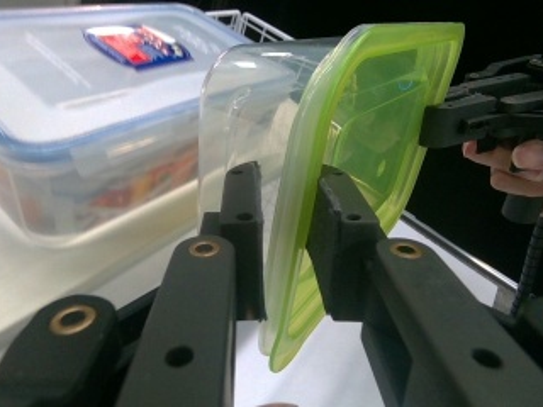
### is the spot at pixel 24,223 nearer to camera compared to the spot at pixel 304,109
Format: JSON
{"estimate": false}

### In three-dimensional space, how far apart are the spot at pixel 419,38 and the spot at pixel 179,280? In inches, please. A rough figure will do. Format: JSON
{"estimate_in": 6}

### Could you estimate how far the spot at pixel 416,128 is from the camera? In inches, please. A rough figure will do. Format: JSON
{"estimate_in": 8}

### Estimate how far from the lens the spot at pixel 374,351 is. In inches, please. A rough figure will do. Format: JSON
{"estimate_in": 3}

